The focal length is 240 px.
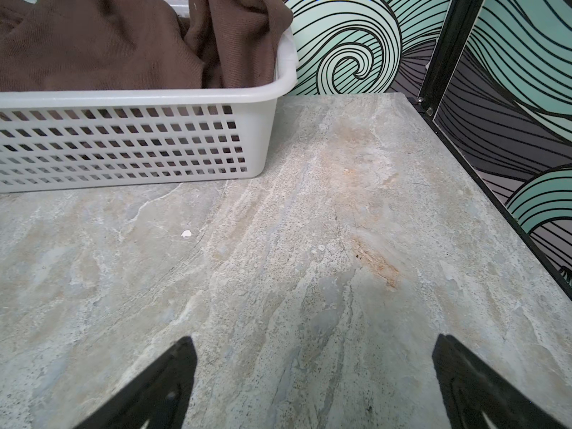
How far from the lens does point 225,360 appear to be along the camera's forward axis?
16.0 cm

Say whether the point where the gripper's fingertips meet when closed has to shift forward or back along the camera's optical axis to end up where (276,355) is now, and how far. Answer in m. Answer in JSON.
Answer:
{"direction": "forward", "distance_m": 0.066}

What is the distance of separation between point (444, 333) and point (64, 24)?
0.434 m

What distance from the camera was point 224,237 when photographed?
0.220 meters

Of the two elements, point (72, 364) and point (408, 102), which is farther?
point (408, 102)

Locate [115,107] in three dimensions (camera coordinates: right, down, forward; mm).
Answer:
(-119, -70, 182)

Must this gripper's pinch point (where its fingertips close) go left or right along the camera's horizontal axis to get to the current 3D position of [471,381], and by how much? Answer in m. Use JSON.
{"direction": "right", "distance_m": 0.047}

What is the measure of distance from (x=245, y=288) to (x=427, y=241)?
0.168 meters

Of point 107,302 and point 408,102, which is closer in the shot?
point 107,302

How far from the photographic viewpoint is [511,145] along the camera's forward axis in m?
0.279

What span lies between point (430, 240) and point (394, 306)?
0.078 metres

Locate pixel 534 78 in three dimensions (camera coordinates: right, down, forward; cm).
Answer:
(28.5, -14.5, 24.7)

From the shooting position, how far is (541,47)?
9.38 inches

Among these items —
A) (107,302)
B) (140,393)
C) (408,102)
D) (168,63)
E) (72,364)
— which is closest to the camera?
(140,393)

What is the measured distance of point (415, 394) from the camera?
14.4 cm

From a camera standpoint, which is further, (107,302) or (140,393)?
(107,302)

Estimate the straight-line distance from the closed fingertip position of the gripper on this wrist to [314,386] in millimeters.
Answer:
74

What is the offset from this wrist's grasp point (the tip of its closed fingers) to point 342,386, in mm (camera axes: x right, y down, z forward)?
(26, 50, 54)

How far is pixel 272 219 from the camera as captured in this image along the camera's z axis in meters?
0.232

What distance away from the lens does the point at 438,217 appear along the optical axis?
23.1cm

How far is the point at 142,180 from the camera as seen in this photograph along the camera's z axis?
0.254m

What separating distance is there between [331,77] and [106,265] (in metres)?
0.389

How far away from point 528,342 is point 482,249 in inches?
2.96

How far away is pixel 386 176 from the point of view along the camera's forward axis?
0.269m

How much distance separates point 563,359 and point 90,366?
31.5 cm

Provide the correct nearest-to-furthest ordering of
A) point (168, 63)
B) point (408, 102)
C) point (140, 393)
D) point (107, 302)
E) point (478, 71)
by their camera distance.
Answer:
point (140, 393) < point (107, 302) < point (168, 63) < point (478, 71) < point (408, 102)

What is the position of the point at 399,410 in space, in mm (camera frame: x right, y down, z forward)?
(69, 110, 139)
